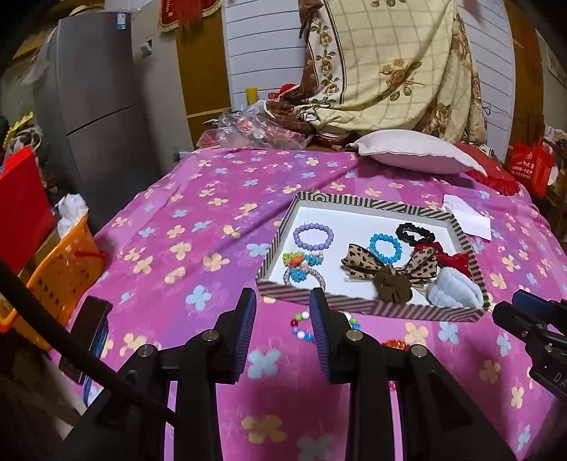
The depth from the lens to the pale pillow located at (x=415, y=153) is 18.2 inches.
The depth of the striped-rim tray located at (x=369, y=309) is 9.5 inches.
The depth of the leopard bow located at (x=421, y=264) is 10.3 inches.
